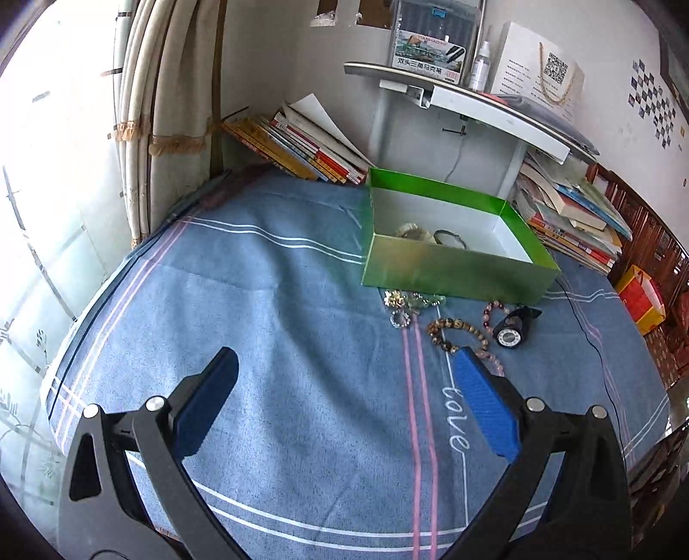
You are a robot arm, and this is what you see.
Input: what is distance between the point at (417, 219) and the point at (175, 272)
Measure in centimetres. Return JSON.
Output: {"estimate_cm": 37.5}
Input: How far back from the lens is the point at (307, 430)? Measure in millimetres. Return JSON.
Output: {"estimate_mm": 179}
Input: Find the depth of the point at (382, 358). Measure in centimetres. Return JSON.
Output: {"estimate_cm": 24.1}
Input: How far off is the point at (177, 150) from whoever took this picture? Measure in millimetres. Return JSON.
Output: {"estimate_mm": 293}
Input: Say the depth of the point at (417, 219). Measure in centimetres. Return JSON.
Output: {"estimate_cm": 42.9}
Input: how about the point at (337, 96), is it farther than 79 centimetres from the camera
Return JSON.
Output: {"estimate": false}
